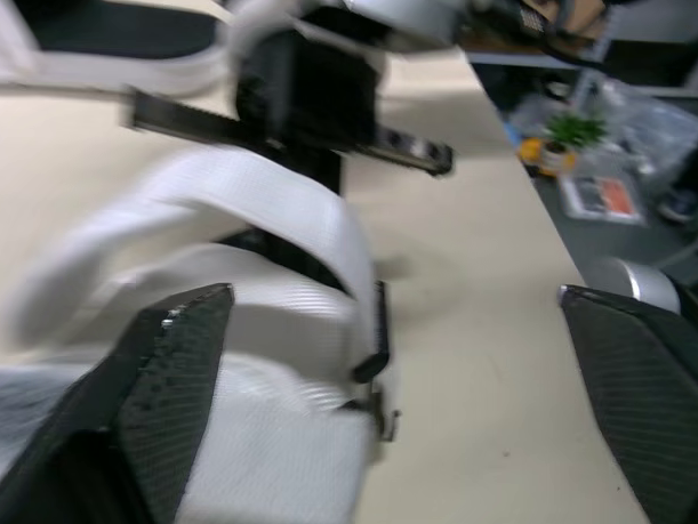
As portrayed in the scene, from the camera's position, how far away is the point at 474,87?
0.34 metres

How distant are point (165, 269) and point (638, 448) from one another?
0.463 feet

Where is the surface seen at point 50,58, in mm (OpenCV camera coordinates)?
(-182, -124, 277)

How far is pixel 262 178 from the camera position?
0.13 m

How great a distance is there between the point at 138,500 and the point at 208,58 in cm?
28.5

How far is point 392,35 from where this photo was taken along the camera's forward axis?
169 millimetres

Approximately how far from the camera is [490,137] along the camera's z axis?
30.7cm

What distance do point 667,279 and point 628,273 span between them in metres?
0.04

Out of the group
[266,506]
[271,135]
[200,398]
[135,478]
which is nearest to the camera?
[135,478]

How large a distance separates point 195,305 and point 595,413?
7.9cm

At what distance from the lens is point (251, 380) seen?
0.14 metres

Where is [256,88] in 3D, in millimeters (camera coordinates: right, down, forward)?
(-33, -63, 165)

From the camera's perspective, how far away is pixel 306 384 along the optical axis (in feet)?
0.46

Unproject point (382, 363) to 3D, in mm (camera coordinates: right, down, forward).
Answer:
(11, 33, 146)

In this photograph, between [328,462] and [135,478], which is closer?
[135,478]

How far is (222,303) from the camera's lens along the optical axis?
3.84 inches

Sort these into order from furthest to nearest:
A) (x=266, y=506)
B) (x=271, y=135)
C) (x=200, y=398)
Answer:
(x=271, y=135) > (x=266, y=506) > (x=200, y=398)

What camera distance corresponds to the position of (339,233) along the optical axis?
0.13 metres

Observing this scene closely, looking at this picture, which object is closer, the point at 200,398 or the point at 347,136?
the point at 200,398

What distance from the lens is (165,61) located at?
0.28 m

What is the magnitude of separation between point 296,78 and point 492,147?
0.19m

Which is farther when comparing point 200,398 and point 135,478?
point 200,398

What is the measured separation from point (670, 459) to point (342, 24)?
0.16 metres
